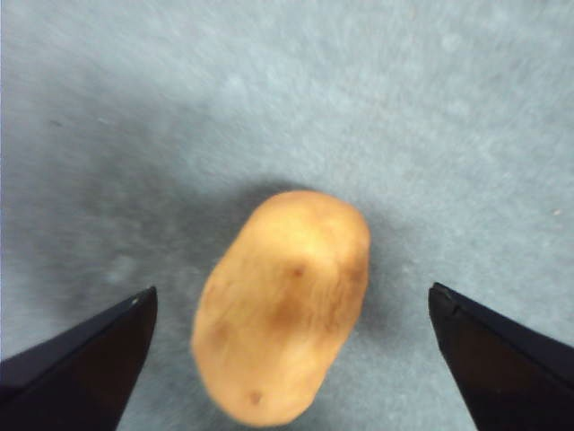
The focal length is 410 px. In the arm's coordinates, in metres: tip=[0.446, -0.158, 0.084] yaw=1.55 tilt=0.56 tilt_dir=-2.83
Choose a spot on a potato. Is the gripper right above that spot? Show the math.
Potato: at (282, 306)
Going straight down, the gripper lands at: (299, 297)
Error right in the picture ≈ -0.006 m
Error up in the picture ≈ -0.003 m
Picture right, in the arm's axes = (cos(yaw), sin(yaw)) = (cos(1.55), sin(1.55)) = (0.021, 1.000)
Picture up, in the arm's axes = (-sin(yaw), cos(yaw)) = (-1.000, 0.021)
Move = error right * picture right + error up * picture up = -0.006 * (0.021, 1.000) + (-0.003) * (-1.000, 0.021) = (0.003, -0.006) m
New position = tip + move = (0.446, -0.158) + (0.003, -0.006) = (0.449, -0.164) m
Distance to move = sqrt(0.003^2 + (-0.006)^2) = 0.007 m
Lined up (within 0.02 m)? 0.007 < 0.02, so yes
